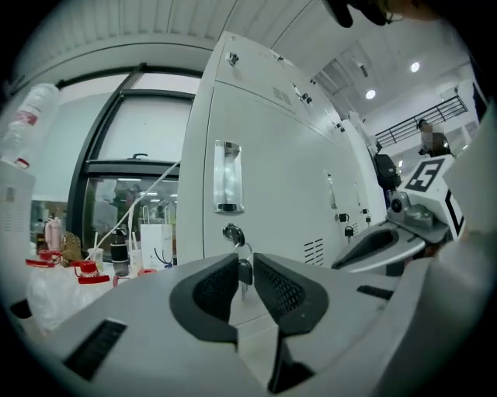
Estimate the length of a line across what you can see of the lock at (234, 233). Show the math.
Actual size ≈ 3.7 cm
Opposite edges: (225, 226), (245, 243)
Apparent size = √((245 − 225)² + (243 − 226)²) = 26 px
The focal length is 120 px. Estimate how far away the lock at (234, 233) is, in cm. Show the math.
Depth = focal length × actual size / apparent size = 120 × 3.7 / 26 = 17.1 cm
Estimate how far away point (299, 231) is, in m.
0.21
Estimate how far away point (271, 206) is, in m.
0.20
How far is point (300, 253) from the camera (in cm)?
20.5
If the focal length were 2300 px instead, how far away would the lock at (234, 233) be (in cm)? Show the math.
Depth = focal length × actual size / apparent size = 2300 × 3.7 / 26 = 327.3 cm
